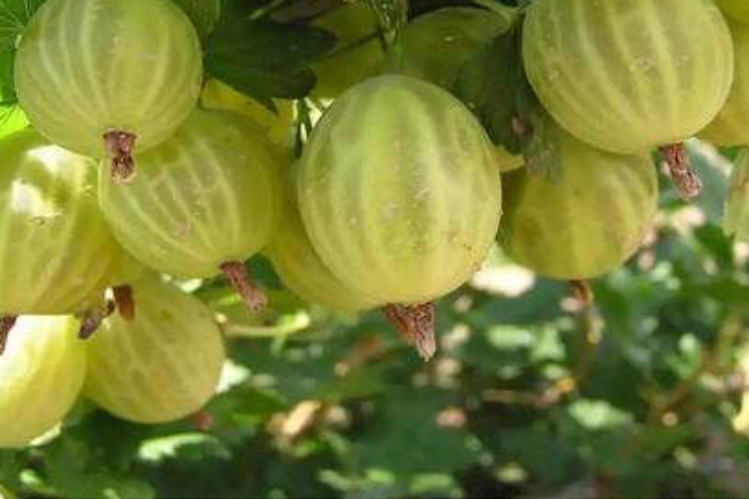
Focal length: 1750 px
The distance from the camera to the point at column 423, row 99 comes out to 0.175 metres.
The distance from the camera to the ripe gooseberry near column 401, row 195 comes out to 0.169 metres.
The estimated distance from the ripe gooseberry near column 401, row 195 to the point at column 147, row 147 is 0.030 metres.
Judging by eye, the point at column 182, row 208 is 0.179 metres from the camera.
